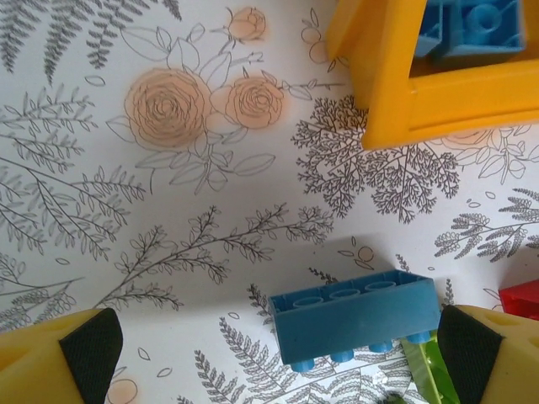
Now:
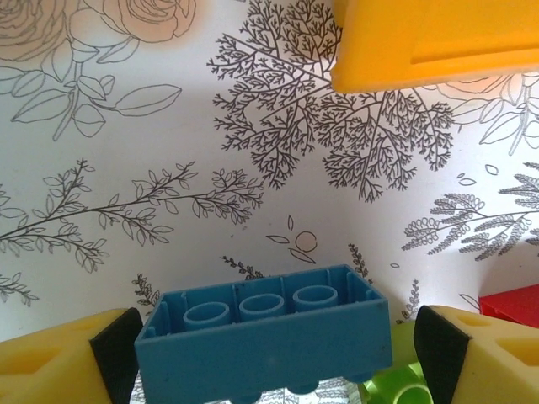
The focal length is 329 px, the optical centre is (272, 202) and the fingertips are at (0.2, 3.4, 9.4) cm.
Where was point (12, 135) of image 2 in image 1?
[169, 192]
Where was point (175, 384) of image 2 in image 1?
[302, 342]
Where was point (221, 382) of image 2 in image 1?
[329, 340]
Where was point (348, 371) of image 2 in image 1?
[411, 329]
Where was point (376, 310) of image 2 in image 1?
[425, 286]
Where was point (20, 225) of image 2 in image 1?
[172, 253]
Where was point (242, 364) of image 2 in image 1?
[344, 326]
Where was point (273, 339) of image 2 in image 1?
[362, 308]
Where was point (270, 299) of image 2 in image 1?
[349, 291]
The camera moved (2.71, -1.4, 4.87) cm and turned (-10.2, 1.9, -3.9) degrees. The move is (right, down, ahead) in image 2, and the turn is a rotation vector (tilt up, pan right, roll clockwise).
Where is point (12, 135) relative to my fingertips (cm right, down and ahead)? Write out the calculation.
In image 1: (169, 192)
Lens distortion: small
With the camera's turn undone = (169, 192) rotated by (10.2, -1.9, 3.9) degrees = (157, 124)
Disparity in x = 157 - 12 = 145 px
Pixels from centre = 157 - 272 = -115 px
Depth = (focal length * move right - pixels from centre * move ahead) / disparity = (329 * 2.71 - (-115) * 4.87) / 145 = (891.59 - (-560.05)) / 145 = 1451.64 / 145 = 10.0 cm
Right of the camera = (x - centre x) * depth / focal length = (12 - 272) * 10.0 / 329 = -7.9 cm
Down from the camera = (y - centre y) * depth / focal length = (135 - 202) * 10.0 / 329 = -2.0 cm
Offset = (right, down, depth) - fingertips = (-7.9, -2.0, 10.0) - (0.2, 3.4, 9.4) = (-8.1, -5.4, 0.6) cm
Between the fingers? no
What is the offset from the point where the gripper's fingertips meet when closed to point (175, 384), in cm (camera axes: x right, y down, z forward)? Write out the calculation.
In image 1: (302, 342)
Lens distortion: small
With the camera's turn undone = (302, 342) rotated by (10.2, -1.9, 3.9) degrees = (283, 278)
Disparity in x = 283 - 175 = 108 px
Pixels from centre = 283 - 272 = 11 px
Depth = (focal length * move right - pixels from centre * move ahead) / disparity = (329 * 2.71 - 11 * 4.87) / 108 = (891.59 - 53.57) / 108 = 838.02 / 108 = 7.8 cm
Right of the camera = (x - centre x) * depth / focal length = (175 - 272) * 7.8 / 329 = -2.3 cm
Down from the camera = (y - centre y) * depth / focal length = (384 - 202) * 7.8 / 329 = 4.3 cm
Offset = (right, down, depth) - fingertips = (-2.3, 4.3, 7.8) - (0.2, 3.4, 9.4) = (-2.5, 0.9, -1.6) cm
Between the fingers? maybe
